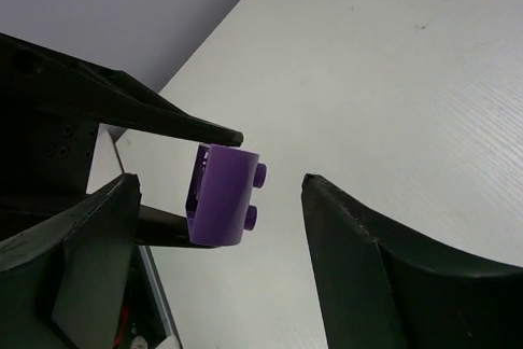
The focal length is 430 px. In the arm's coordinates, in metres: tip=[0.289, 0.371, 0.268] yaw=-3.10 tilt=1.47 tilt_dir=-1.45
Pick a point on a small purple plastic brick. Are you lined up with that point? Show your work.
Small purple plastic brick: at (226, 176)
Going straight down, the gripper lands at: (219, 182)
Offset right in the image: about 0.012 m
Offset up in the image: about -0.004 m
Image right, in the arm's axes = (cos(yaw), sin(yaw)) = (cos(-3.10), sin(-3.10)) = (-0.999, -0.042)
Image up, in the arm's axes = (-sin(yaw), cos(yaw)) = (0.042, -0.999)
Move = offset right * image right + offset up * image up = 0.012 * (-0.999, -0.042) + (-0.004) * (0.042, -0.999) = (-0.012, 0.003) m
Target = tip + move = (0.289, 0.371) + (-0.012, 0.003) = (0.277, 0.374) m
Distance to move = sqrt((-0.012)^2 + 0.003^2) = 0.012 m
Lined up (within 0.02 m)? 0.012 < 0.02, so yes
